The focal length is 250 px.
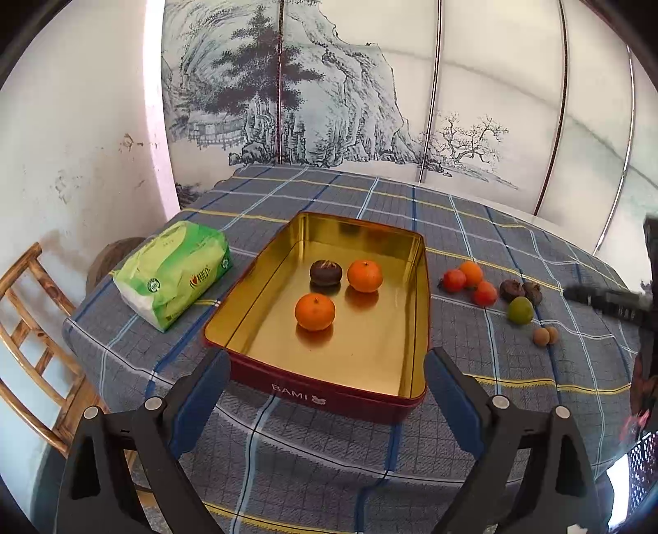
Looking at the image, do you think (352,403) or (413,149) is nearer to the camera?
(352,403)

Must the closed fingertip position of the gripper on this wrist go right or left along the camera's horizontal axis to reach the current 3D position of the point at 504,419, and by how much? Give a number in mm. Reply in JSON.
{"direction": "right", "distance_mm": 54}

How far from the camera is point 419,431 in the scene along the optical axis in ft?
0.561

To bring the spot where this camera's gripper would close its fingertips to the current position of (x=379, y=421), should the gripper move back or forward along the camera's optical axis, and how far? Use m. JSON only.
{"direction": "forward", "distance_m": 0.045}

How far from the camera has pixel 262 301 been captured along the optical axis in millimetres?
277

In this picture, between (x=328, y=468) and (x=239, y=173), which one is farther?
(x=239, y=173)

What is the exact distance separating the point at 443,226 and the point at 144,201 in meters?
1.085

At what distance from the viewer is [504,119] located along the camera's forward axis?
0.559 metres

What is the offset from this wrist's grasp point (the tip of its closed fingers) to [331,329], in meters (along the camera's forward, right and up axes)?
(0.125, 0.004, -0.016)

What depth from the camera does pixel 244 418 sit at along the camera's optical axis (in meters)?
0.168

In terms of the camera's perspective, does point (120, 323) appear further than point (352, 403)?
Yes

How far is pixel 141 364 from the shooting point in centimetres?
19.4

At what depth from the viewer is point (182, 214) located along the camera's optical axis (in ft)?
1.471

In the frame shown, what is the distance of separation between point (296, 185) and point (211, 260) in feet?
1.198

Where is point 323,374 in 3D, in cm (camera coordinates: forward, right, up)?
(21.4, -0.4, -8.4)

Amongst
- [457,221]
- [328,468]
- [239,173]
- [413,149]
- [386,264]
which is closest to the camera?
[328,468]

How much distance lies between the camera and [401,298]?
11.59 inches

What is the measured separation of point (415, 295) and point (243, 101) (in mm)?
823

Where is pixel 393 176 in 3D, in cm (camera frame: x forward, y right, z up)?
(80.0, 22.7, 35.6)

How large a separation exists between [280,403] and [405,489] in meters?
0.123

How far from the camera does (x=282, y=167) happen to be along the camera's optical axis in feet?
2.294

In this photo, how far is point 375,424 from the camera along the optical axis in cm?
17.9

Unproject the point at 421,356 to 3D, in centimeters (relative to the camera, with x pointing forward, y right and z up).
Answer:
(19.5, 7.9, -6.4)

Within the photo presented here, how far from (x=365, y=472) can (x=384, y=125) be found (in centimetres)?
85.5

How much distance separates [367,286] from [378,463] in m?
0.184

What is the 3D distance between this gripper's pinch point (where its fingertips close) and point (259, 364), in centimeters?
6.3

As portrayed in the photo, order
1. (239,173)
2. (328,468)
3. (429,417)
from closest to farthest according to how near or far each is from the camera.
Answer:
(328,468), (429,417), (239,173)
